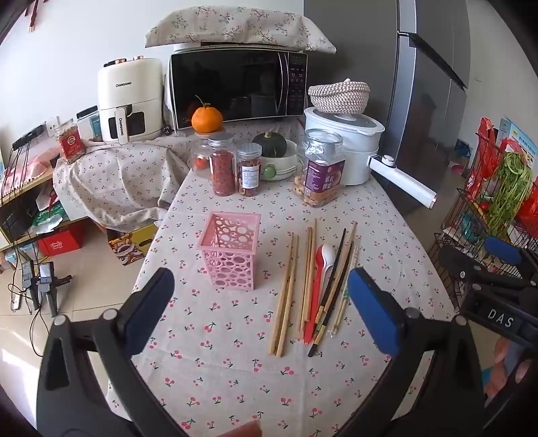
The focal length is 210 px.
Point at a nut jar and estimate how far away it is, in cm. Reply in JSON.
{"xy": [320, 154], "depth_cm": 40.7}
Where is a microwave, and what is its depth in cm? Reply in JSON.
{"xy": [249, 82], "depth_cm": 55.6}
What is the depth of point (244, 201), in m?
0.49
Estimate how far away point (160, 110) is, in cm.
58.6
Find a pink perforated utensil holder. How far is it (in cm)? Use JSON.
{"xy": [228, 238], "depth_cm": 33.4}
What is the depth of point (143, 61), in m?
0.43
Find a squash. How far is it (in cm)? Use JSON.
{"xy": [206, 120], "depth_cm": 47.6}
